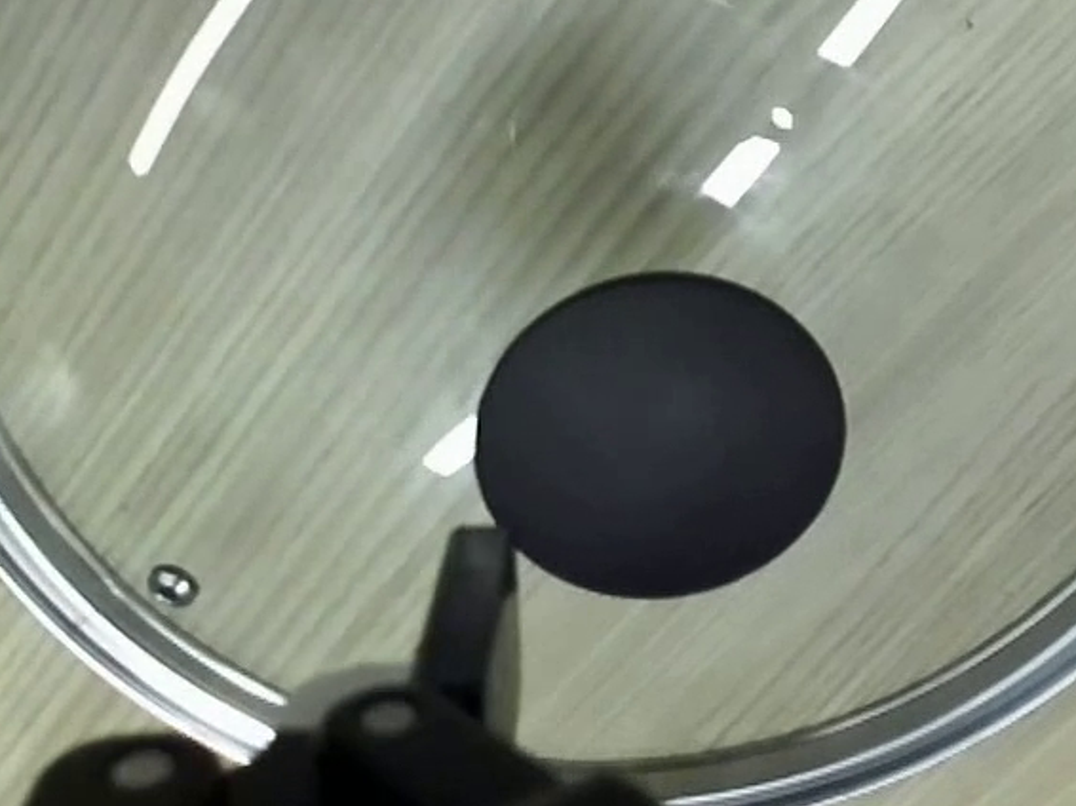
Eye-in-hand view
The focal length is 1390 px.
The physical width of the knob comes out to 5.7 cm.
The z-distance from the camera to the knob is 21.2 cm.
